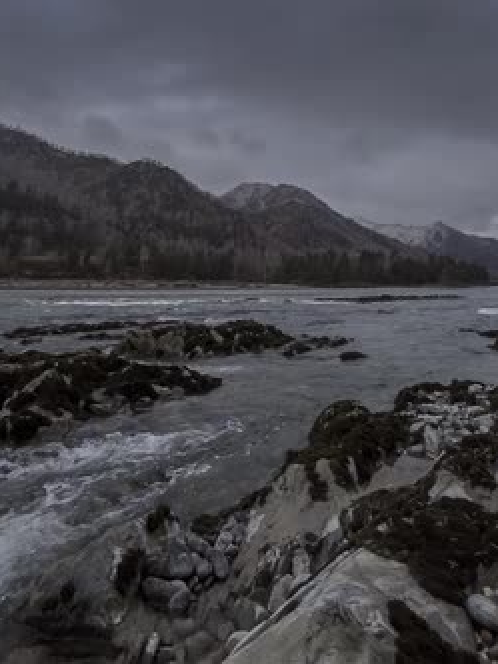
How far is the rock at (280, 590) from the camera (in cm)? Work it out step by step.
Opposite edges: (288, 574), (270, 612)
Real span ≈ 38.7 cm
Span in the image = √((288 - 270)² + (612 - 574)²) = 42 px
Focal length ≈ 480 px
Depth = focal length × real span / span in the image = 480 × 38.7 / 42 = 442.3 cm
